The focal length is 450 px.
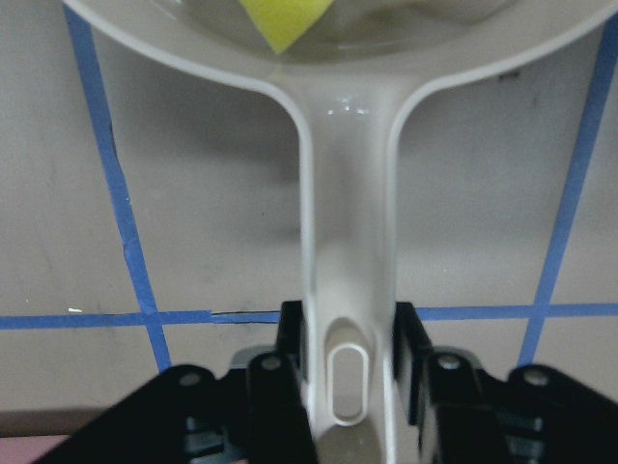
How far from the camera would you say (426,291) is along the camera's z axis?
0.845 feet

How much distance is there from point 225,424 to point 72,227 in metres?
0.184

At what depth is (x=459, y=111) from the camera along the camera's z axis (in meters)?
0.217

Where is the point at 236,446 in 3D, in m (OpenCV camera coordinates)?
(-0.018, 0.049, 0.102)

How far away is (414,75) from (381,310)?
8.2cm

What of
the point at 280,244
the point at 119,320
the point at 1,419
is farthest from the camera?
the point at 1,419

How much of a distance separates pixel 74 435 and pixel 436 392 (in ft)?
0.239

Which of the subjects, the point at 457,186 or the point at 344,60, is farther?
the point at 457,186

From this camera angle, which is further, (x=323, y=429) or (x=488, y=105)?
(x=488, y=105)

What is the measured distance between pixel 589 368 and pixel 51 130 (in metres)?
0.340

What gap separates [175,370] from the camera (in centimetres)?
10.4

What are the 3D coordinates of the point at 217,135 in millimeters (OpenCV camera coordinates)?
(-47, -47, 220)

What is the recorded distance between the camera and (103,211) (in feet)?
0.776

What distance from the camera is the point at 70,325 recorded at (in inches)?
10.43

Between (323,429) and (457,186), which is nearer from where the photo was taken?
(323,429)

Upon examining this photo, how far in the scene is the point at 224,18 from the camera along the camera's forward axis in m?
0.173

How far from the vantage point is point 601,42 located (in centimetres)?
20.4

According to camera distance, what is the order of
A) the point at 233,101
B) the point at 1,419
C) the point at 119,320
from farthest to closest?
the point at 1,419 → the point at 119,320 → the point at 233,101

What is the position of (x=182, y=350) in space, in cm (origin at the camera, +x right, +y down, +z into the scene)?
(-8.1, 7.4, 27.6)

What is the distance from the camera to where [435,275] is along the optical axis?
0.254 meters

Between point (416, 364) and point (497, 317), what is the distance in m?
0.172

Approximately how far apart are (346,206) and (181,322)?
0.154 meters

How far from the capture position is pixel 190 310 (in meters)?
0.263
